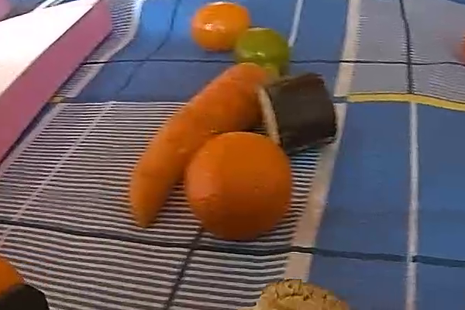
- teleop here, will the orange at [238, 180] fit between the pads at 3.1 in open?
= yes
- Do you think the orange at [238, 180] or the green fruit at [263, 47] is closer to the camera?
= orange
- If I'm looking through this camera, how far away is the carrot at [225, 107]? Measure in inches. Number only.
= 8.2
